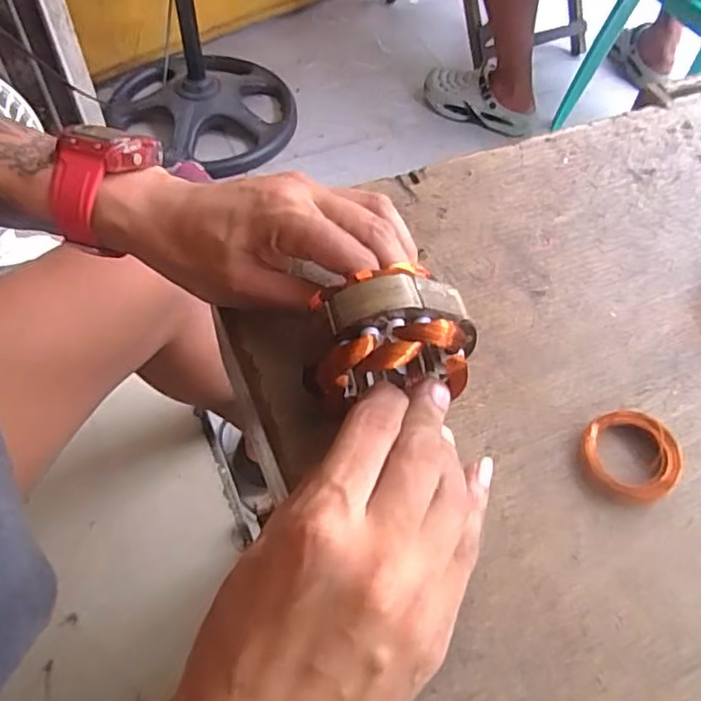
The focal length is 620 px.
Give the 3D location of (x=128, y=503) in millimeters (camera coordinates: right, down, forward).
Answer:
(-266, 180, 786)

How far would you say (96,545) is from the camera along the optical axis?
0.755m

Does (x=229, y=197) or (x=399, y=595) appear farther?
(x=229, y=197)

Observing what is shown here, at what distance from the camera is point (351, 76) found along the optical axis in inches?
62.46

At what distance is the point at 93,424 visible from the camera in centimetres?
84.0

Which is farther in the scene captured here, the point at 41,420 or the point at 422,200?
the point at 41,420

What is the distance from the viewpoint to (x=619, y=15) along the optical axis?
1.213 m

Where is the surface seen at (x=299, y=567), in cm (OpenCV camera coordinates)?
(-1.6, 6.8, 20.8)

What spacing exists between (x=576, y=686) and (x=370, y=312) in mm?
166

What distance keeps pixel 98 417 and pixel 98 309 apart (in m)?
0.401

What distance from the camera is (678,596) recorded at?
270 mm

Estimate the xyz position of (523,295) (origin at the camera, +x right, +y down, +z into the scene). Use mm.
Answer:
(100, -33, 353)

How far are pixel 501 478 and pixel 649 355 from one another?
0.114m

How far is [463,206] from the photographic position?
39.0 cm

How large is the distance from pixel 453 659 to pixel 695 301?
9.47 inches

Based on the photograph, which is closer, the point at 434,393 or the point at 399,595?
the point at 399,595

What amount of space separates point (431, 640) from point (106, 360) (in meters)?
0.373

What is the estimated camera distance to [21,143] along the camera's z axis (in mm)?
321

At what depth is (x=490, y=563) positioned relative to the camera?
0.276m

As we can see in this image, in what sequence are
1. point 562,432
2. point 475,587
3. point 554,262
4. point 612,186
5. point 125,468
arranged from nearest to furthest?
point 475,587
point 562,432
point 554,262
point 612,186
point 125,468

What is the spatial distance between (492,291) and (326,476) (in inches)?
7.07

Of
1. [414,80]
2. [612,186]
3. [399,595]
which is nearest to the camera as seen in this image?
[399,595]

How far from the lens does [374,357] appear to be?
9.54 inches
